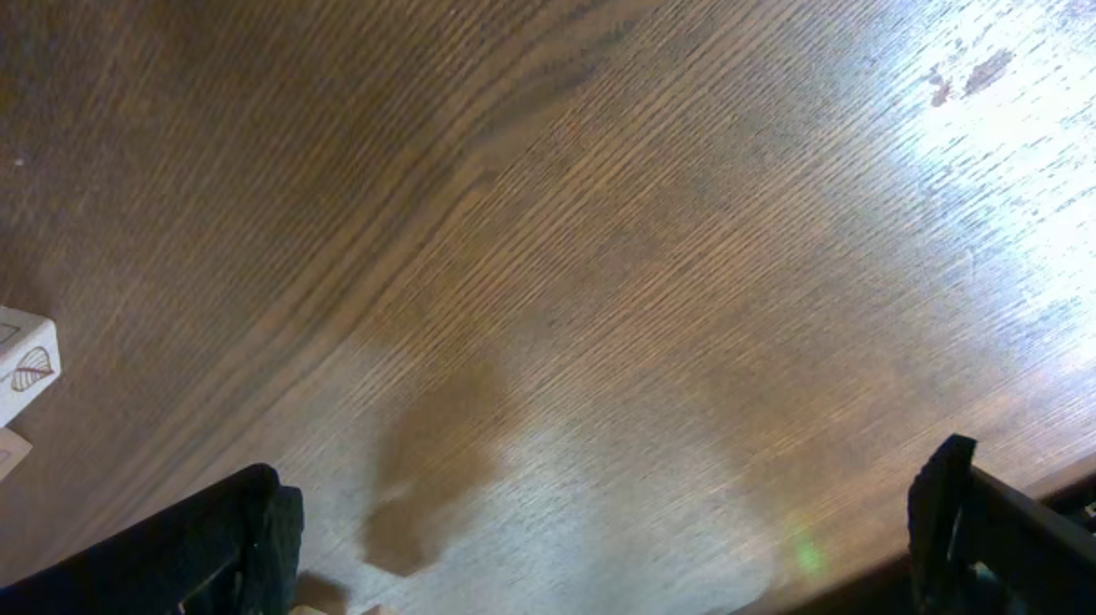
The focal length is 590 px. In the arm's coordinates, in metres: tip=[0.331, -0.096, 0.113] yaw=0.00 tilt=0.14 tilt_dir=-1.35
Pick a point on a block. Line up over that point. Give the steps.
Block: pixel (29, 352)
Spot straight below the gripper: (566, 195)
Offset right in the image ≈ -0.197 m
Offset up in the image ≈ -0.055 m
Image right, in the arm's axes = (cos(yaw), sin(yaw)) = (cos(0.00), sin(0.00)) = (1.000, 0.000)
Image up, in the arm's axes = (-sin(yaw), cos(yaw)) = (0.000, 1.000)
Move = offset right × image right + offset up × image up = -0.197 × (1.000, 0.000) + (-0.055) × (0.000, 1.000) = (-0.197, -0.055) m
Goal = tip + move = (0.331, -0.096) + (-0.197, -0.055) = (0.134, -0.151) m
Distance to move = √((-0.197)² + (-0.055)²) = 0.205 m
Lined up before the move (within 0.02 m)? 0.205 ≥ 0.02, so no
